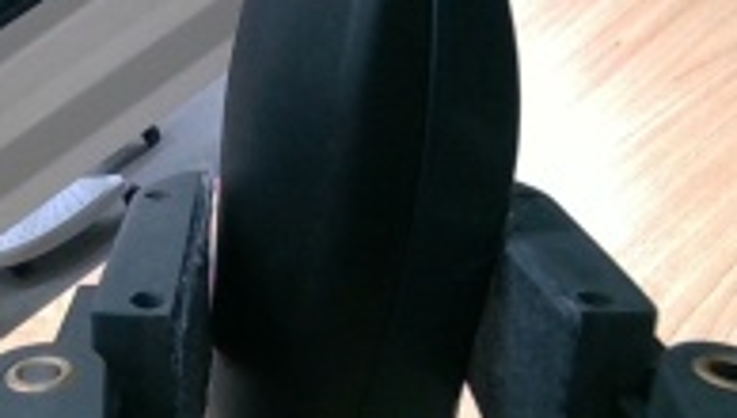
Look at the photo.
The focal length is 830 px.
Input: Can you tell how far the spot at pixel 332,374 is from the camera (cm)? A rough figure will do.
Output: 9
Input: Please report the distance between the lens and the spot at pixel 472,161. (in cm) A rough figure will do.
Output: 9
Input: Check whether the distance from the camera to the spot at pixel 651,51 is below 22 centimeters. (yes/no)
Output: no
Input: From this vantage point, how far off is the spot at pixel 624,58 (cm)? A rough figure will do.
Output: 48
